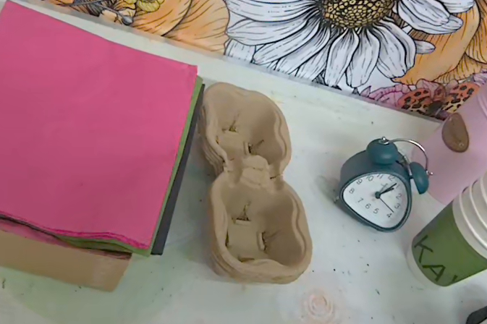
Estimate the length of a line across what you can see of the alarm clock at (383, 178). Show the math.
Actual size ≈ 8.3 cm
Edges: (351, 157), (412, 198)
Apparent size = √((412 - 351)² + (198 - 157)²) = 73 px
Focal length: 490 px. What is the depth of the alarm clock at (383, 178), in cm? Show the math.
Distance from the camera = focal length · actual size / apparent size = 490 · 8.3 / 73 = 55.7 cm
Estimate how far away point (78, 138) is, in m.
0.439
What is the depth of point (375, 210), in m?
0.592
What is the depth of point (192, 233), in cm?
49.5
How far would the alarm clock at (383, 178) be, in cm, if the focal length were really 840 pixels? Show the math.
Distance from the camera = focal length · actual size / apparent size = 840 · 8.3 / 73 = 95.5 cm
